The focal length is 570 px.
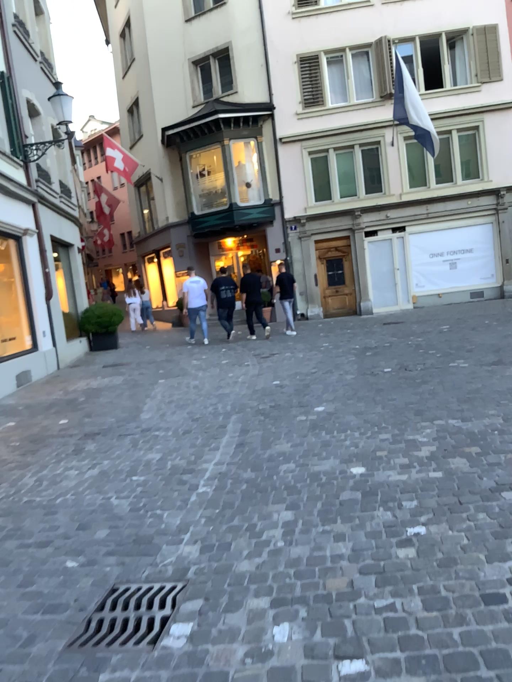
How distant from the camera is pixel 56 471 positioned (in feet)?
14.1

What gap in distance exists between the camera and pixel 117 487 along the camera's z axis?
3.82 metres

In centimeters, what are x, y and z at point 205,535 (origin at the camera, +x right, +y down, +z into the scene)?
(-26, 105, 296)

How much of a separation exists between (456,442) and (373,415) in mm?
1041

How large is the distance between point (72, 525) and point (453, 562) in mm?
2113

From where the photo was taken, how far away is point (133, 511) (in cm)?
340

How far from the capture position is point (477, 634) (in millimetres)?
1890

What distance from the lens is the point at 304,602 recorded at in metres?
2.23

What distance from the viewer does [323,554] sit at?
101 inches

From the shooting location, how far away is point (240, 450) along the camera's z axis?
4383mm

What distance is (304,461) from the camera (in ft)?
12.8

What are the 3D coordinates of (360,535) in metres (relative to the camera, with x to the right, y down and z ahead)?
(0.50, 0.96, 2.70)

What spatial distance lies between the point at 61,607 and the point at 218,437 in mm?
2465

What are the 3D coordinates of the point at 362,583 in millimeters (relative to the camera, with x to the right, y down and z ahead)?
(436, 1010, 2297)

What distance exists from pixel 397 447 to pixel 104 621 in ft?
7.40

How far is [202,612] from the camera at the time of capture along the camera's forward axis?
2279 millimetres
